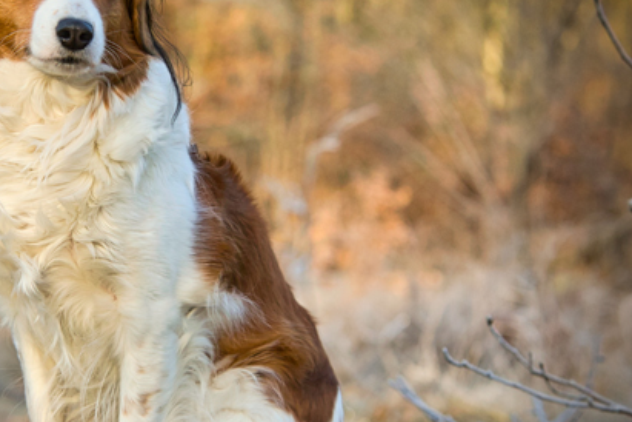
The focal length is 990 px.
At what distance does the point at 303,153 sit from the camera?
12822mm

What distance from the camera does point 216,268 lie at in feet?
8.10

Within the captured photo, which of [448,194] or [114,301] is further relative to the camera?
[448,194]

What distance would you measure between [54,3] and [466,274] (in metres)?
7.19

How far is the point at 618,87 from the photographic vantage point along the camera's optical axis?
12314 mm

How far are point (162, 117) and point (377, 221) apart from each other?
9.93 m

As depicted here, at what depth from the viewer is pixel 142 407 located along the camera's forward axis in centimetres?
239

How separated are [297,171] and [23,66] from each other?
10268 millimetres

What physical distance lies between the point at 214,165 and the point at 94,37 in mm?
586

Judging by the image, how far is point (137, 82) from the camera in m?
2.43

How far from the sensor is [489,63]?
1022 centimetres

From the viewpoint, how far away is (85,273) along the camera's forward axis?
2.33m

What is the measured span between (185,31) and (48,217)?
1245 centimetres

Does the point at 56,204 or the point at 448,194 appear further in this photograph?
the point at 448,194

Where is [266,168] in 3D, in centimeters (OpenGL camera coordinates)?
(-64, 55, -1281)

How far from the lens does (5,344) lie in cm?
869

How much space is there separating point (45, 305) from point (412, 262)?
8116 millimetres

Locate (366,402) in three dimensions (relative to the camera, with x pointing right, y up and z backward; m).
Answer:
(0.39, -1.47, -7.62)

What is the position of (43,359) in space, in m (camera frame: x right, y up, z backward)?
(-0.70, -0.38, -2.54)

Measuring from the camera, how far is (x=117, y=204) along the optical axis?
2305 mm

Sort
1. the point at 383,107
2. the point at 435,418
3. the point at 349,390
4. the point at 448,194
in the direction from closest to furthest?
the point at 435,418 < the point at 349,390 < the point at 448,194 < the point at 383,107

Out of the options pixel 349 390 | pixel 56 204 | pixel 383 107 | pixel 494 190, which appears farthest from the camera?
pixel 383 107

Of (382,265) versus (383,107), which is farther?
(383,107)
